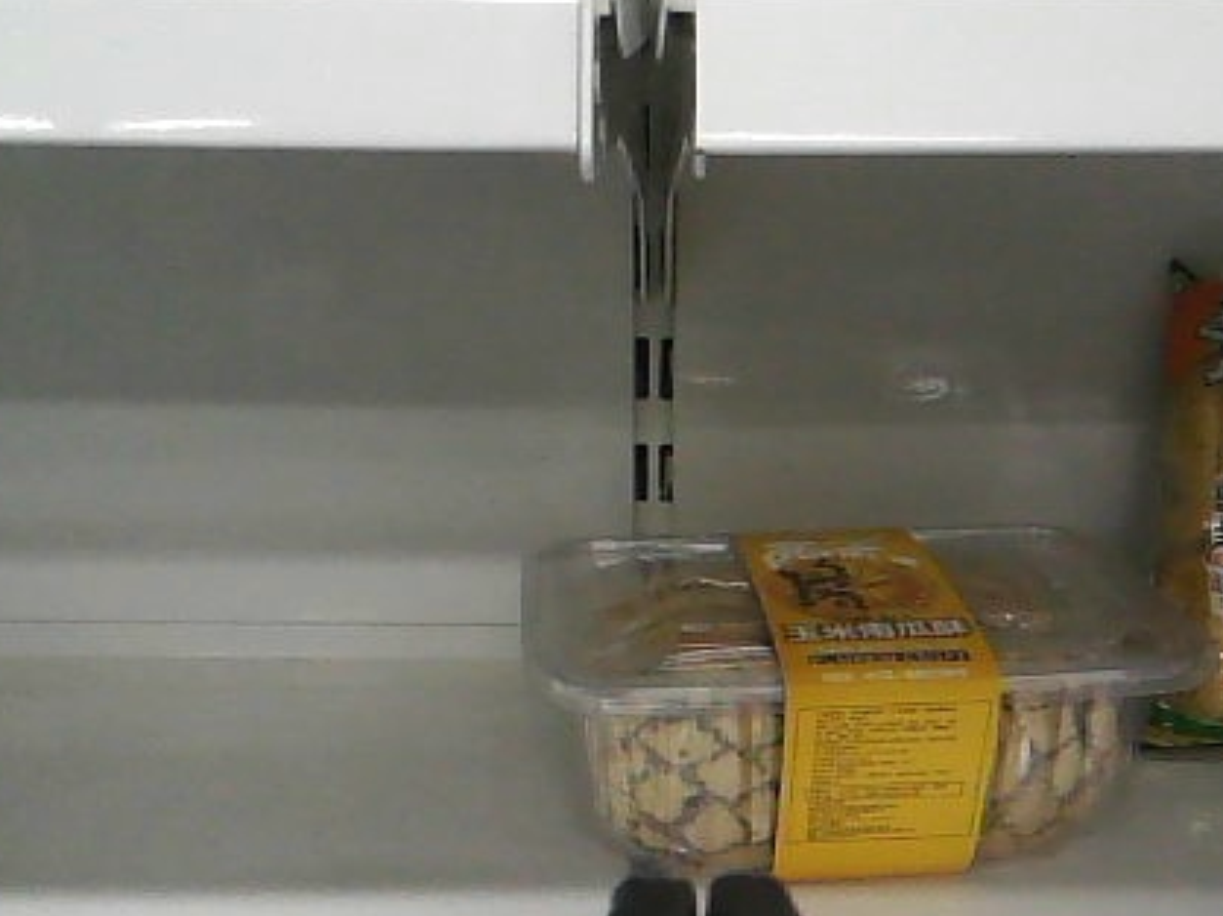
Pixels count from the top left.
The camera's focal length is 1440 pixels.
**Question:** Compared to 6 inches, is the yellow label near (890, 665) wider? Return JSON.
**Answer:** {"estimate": false}

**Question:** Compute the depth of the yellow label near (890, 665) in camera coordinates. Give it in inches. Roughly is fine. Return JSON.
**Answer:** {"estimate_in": 19}

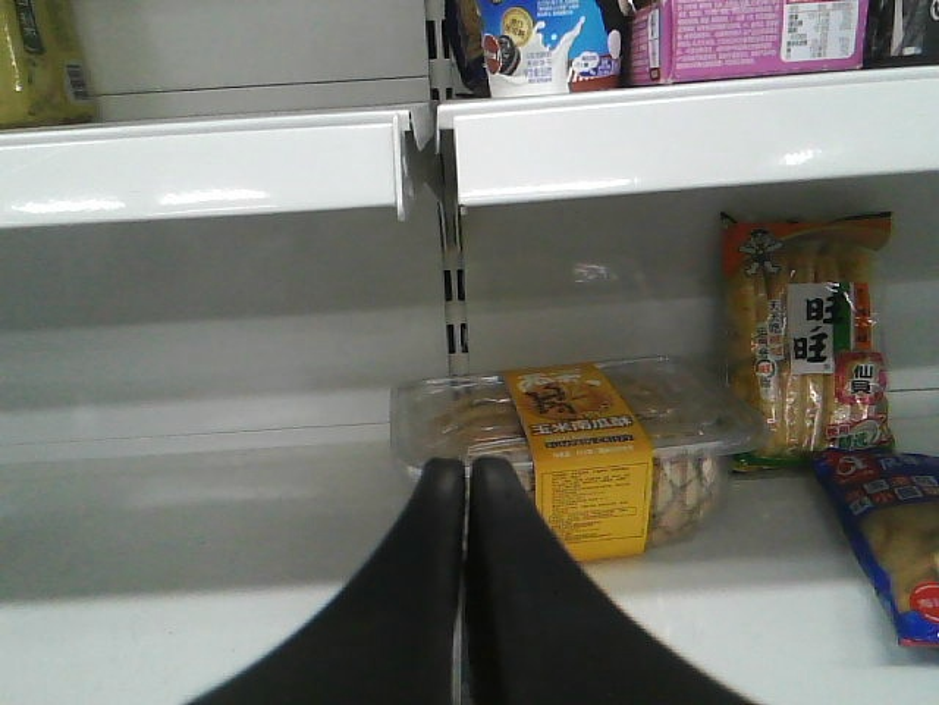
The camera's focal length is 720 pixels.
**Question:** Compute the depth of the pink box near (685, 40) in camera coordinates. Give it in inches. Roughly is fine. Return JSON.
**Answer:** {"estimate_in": 12}

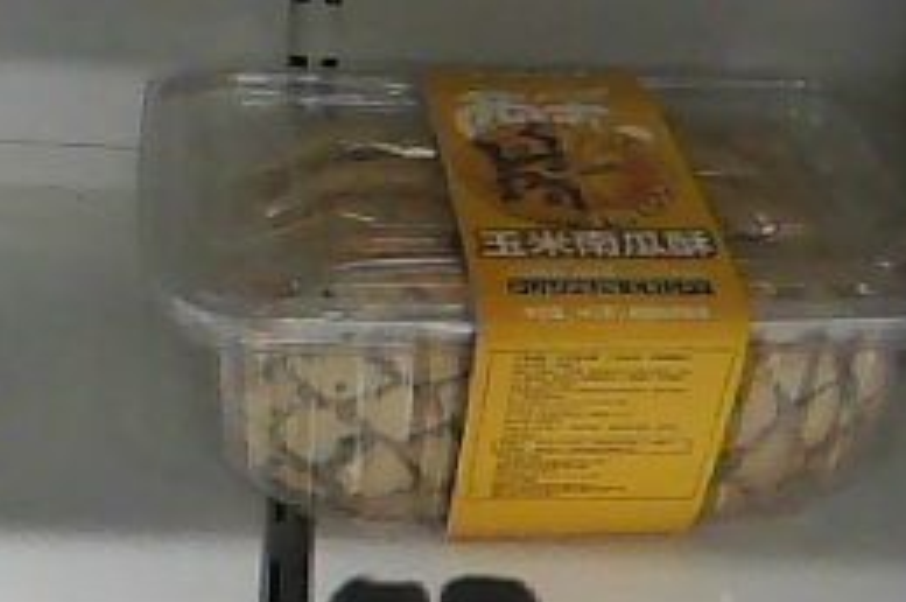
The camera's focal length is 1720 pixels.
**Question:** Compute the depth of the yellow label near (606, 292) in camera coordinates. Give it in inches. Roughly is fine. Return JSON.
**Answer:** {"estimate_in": 18}

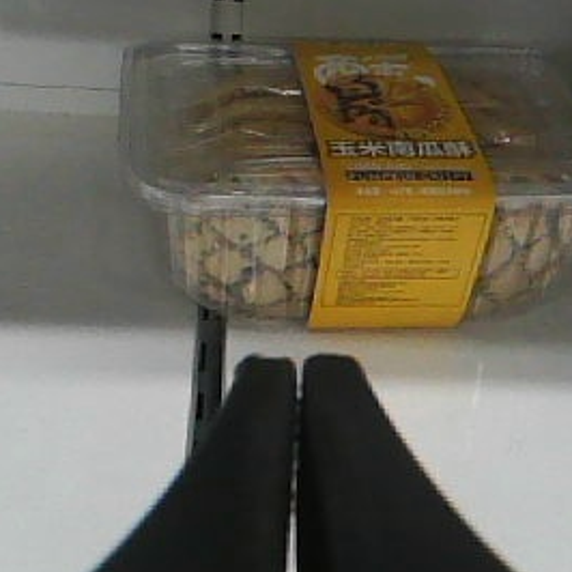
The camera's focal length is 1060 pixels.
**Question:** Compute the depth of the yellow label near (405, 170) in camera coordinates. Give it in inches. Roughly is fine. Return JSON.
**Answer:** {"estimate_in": 18}

